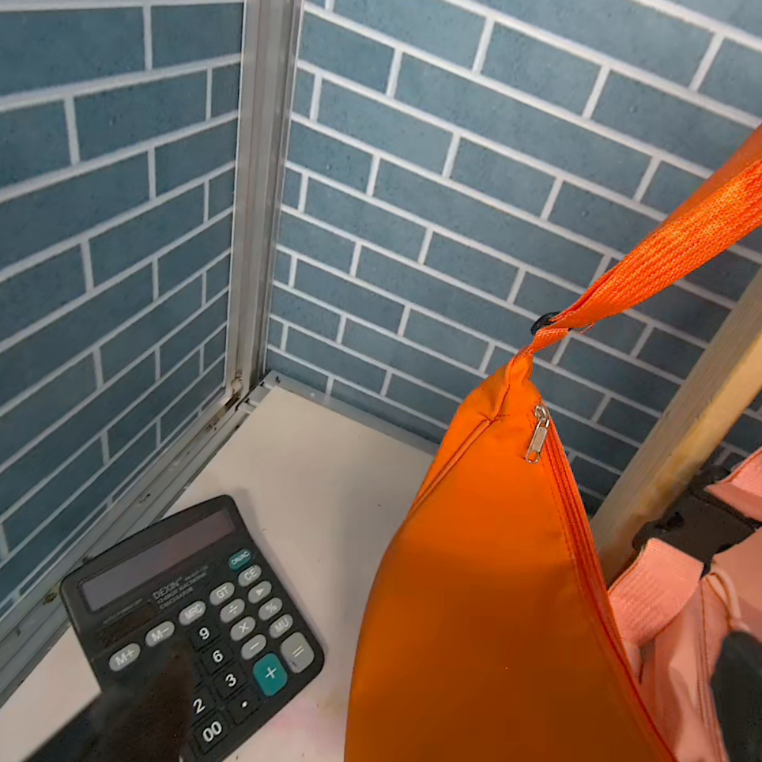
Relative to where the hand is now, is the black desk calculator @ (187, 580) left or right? left
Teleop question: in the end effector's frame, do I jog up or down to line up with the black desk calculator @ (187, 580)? down
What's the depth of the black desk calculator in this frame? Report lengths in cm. 37.8
